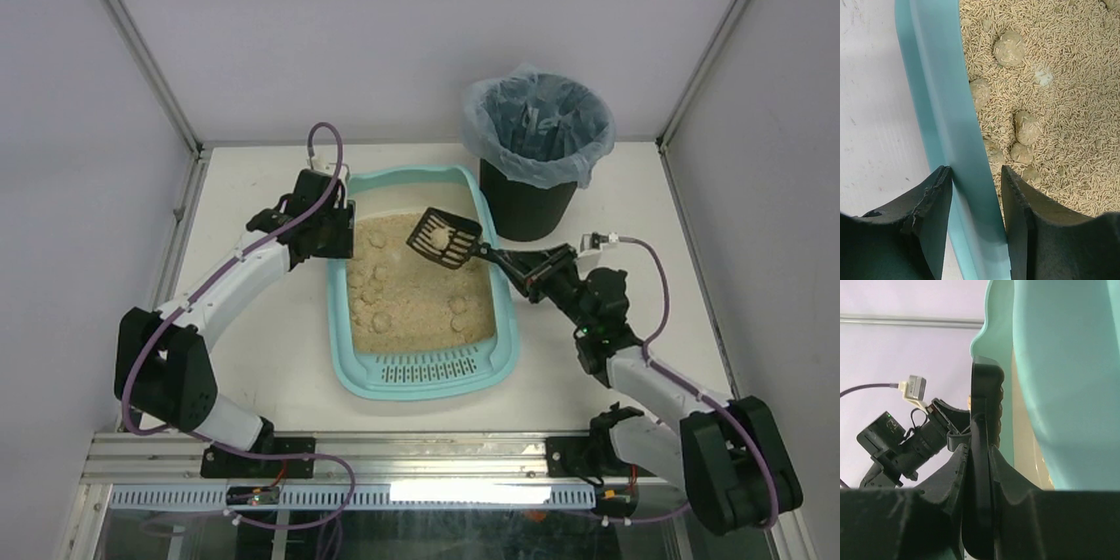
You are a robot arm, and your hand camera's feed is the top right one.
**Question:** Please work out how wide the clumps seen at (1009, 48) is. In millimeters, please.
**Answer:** 31 mm

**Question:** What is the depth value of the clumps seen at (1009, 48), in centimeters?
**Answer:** 23.1 cm

